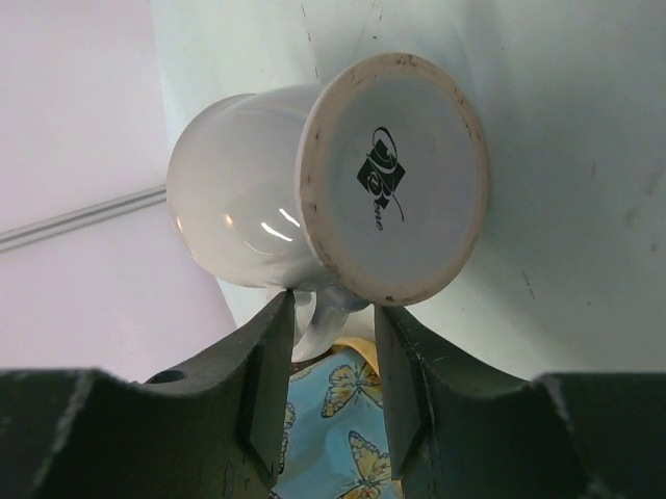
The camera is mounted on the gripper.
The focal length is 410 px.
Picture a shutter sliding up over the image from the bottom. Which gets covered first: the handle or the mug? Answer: the handle
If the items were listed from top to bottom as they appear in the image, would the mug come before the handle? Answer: yes
